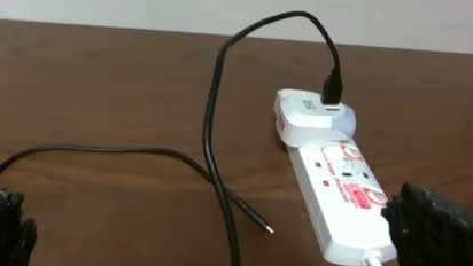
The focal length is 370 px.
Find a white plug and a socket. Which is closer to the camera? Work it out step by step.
White plug: at (311, 117), depth ≈ 33.3 cm
Socket: at (344, 193), depth ≈ 29.3 cm
Compare the depths: 29.3 < 33.3
Closer: socket
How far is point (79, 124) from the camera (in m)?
0.380
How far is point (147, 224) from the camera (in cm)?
28.4
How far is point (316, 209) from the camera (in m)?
0.290
